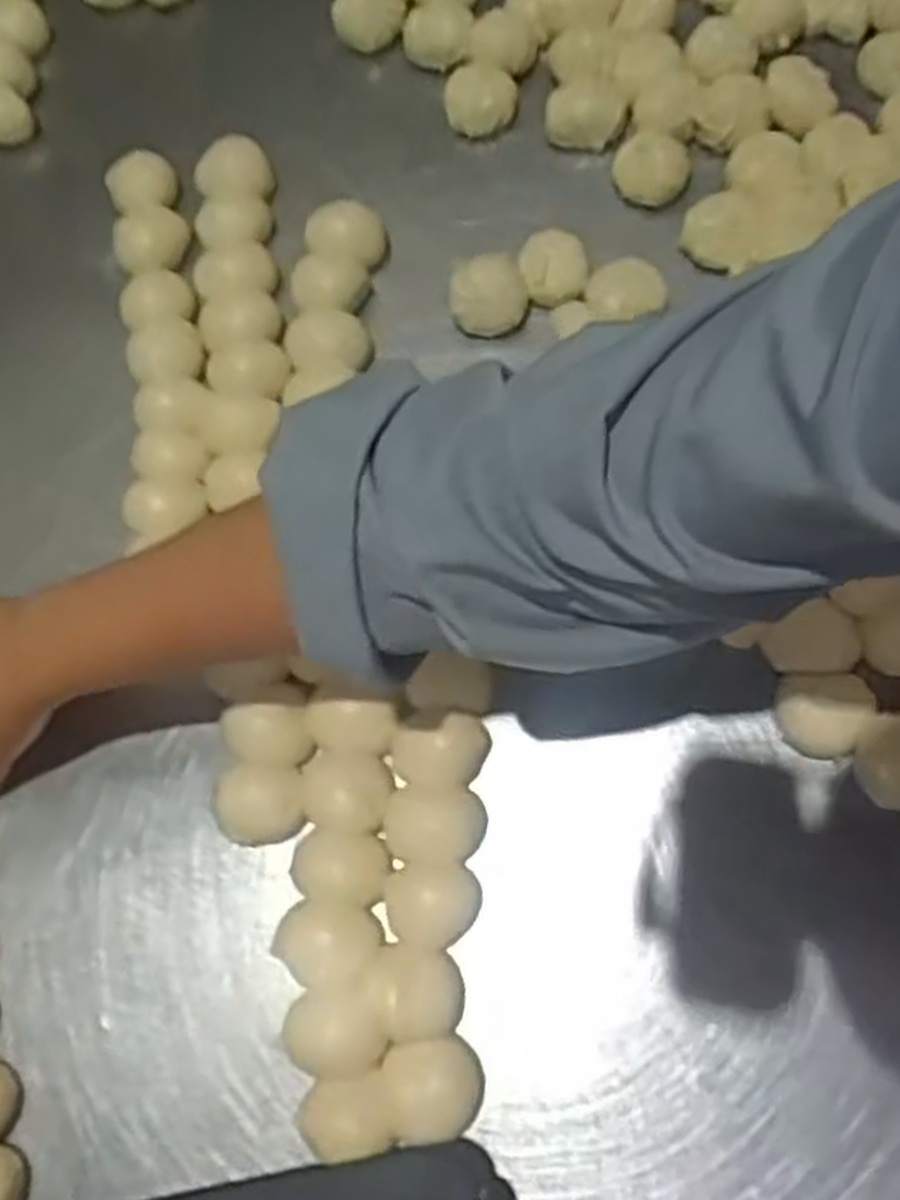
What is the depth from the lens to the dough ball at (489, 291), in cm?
60.2
